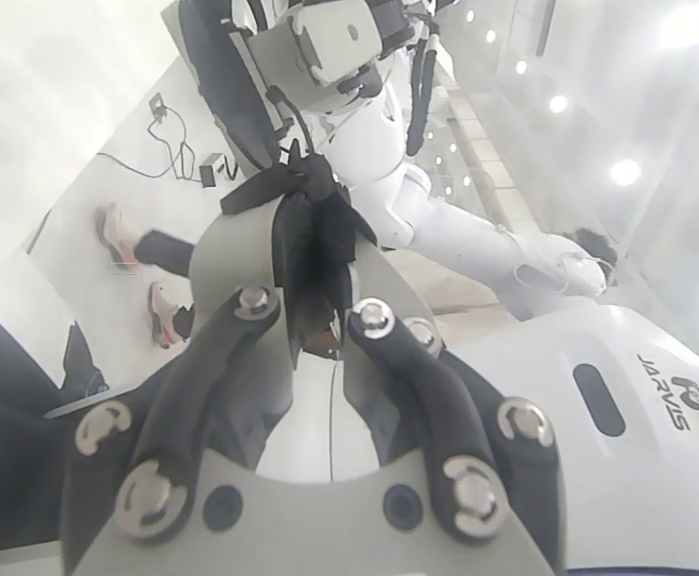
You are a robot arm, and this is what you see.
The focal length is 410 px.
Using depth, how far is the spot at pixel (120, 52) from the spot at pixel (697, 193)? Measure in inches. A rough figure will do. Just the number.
201

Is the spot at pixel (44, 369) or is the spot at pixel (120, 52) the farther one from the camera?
spot at pixel (44, 369)

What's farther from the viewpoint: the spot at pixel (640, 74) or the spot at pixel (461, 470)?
spot at pixel (640, 74)

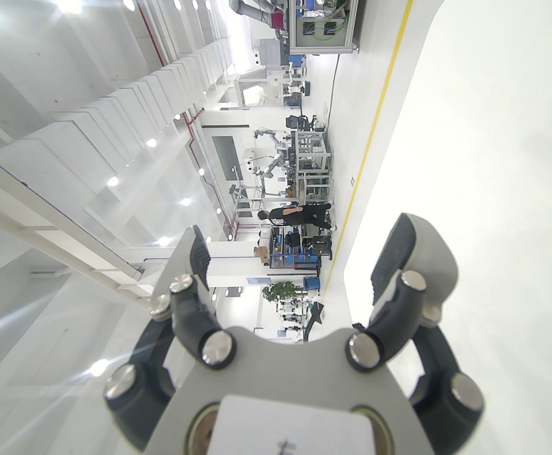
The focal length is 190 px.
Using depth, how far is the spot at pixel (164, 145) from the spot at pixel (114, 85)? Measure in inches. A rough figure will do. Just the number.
55

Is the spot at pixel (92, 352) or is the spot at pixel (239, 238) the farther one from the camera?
spot at pixel (239, 238)

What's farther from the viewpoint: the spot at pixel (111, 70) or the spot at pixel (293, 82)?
spot at pixel (293, 82)

